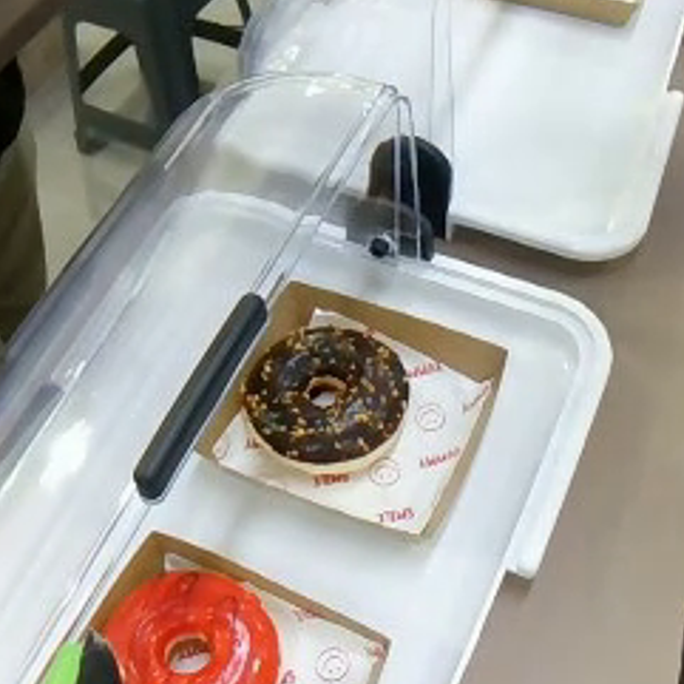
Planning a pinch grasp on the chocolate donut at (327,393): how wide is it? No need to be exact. Roughly 96 mm.
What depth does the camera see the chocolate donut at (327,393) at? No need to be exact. Roughly 603 mm.
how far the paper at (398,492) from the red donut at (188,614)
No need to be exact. Roughly 137 mm.
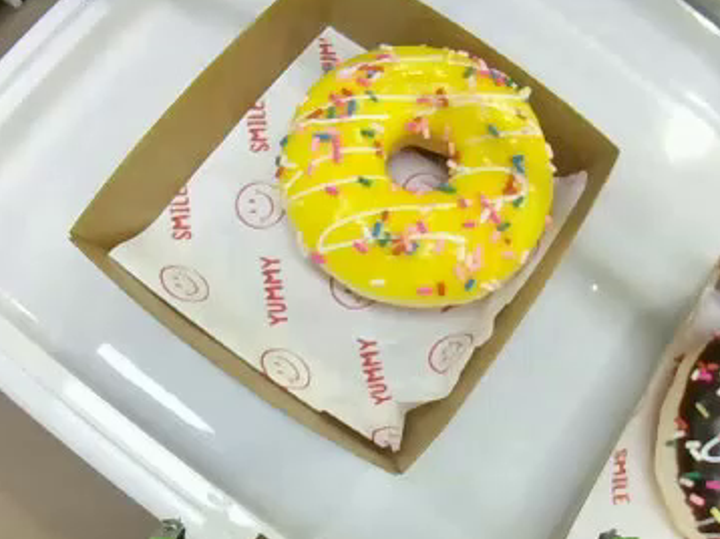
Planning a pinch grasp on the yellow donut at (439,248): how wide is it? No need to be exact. Roughly 92 mm.
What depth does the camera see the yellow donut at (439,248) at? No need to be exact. Roughly 225 mm.
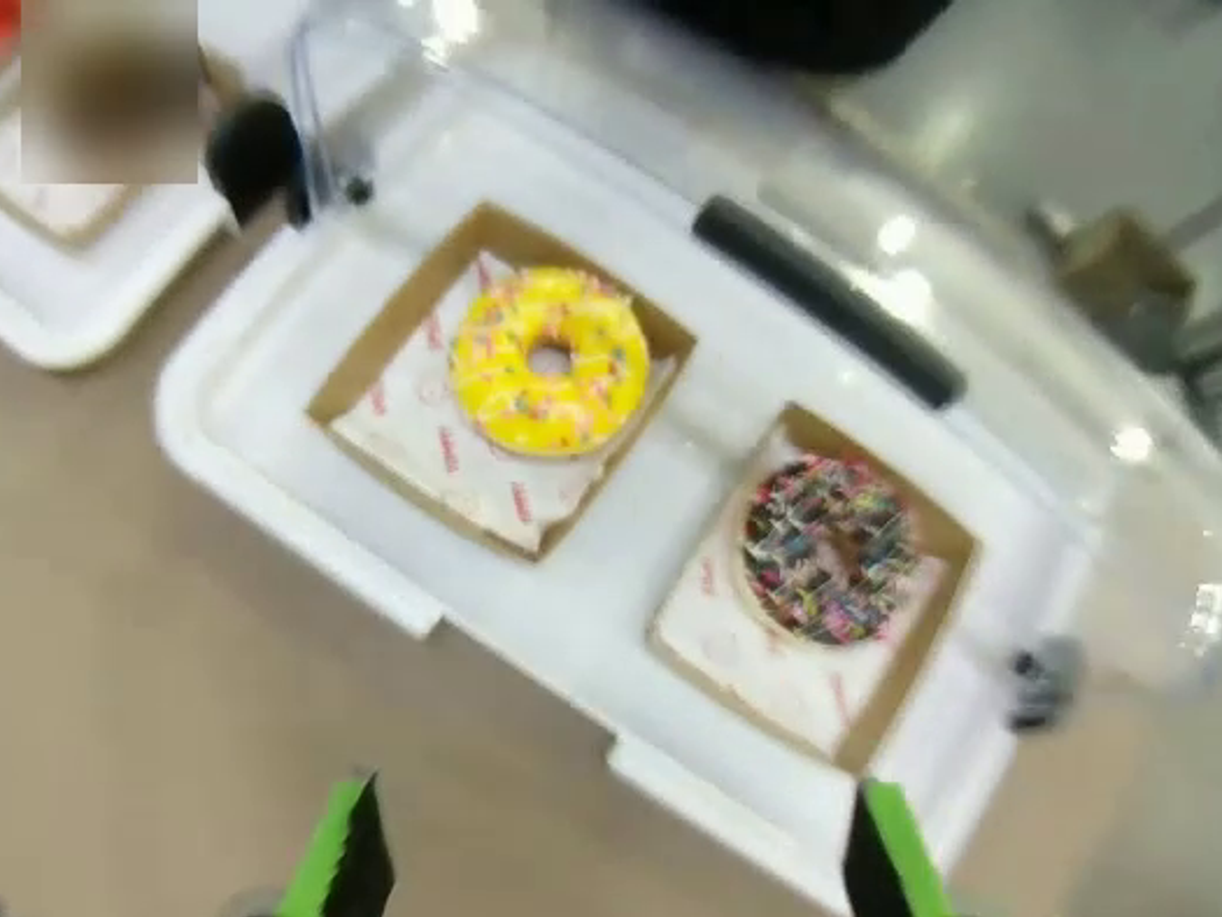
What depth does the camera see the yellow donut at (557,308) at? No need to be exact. Roughly 383 mm.
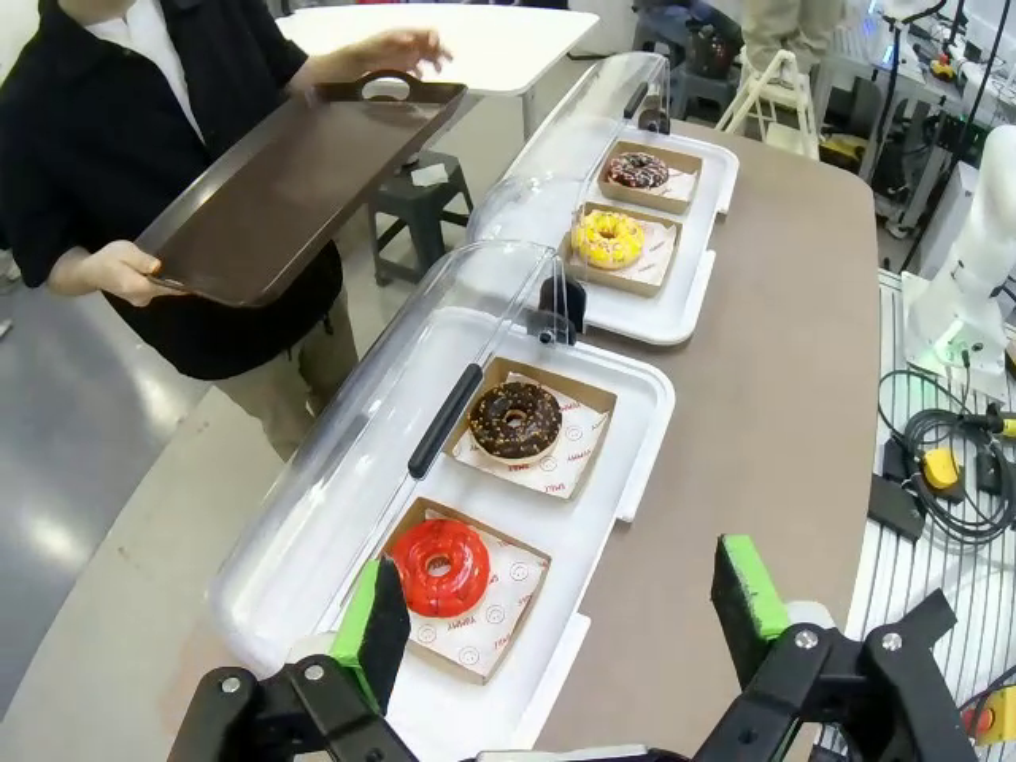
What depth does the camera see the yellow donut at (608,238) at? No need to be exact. Roughly 796 mm.
